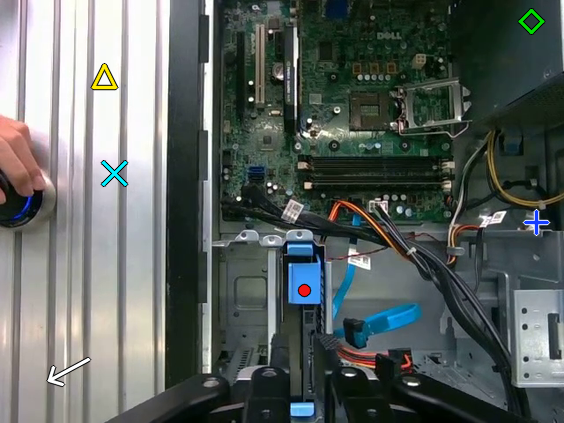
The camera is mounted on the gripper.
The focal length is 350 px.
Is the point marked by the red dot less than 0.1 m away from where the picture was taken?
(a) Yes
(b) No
b

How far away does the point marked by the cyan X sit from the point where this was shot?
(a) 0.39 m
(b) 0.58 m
a

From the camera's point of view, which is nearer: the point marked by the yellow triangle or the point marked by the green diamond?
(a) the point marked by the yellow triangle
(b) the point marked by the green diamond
b

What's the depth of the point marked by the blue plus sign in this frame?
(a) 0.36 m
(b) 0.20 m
a

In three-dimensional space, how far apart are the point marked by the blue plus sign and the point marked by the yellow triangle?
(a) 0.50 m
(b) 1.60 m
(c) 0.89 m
a

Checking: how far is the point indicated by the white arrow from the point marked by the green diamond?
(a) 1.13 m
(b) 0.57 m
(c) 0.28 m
b

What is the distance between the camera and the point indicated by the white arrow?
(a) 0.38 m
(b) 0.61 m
a

